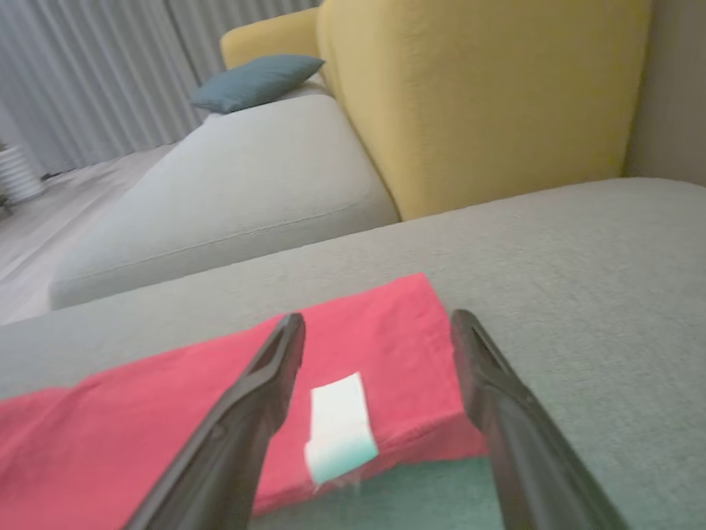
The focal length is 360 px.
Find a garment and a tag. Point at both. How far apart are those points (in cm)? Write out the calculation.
Garment: pixel (86, 442), depth ~ 17.7 cm
Tag: pixel (340, 419), depth ~ 16.0 cm
Difference across the image ~ 13.1 cm
Depth difference = 17.7 - 16.0 = 1.7 cm
Total distance = sqrt(difference across the image**2 + depth difference**2) = sqrt(13.1**2 + 1.7**2) = 13.2 cm
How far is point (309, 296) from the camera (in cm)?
27.9
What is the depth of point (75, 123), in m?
3.06
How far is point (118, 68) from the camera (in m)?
2.91
